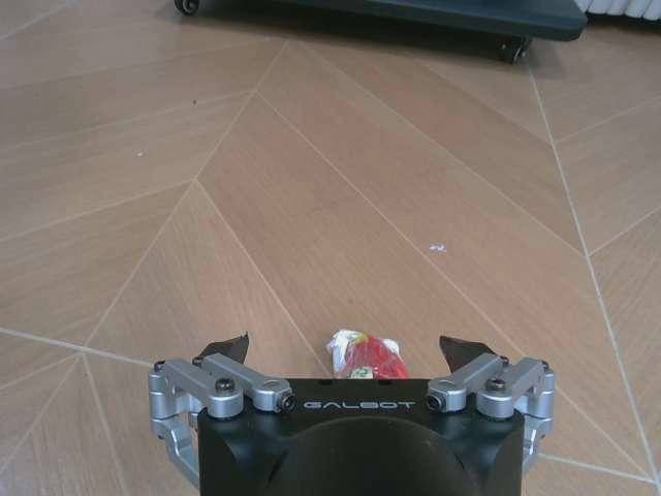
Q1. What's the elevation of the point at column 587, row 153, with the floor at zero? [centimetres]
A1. ~0.0 centimeters

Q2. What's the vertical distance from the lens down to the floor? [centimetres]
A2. ~28.6 centimeters

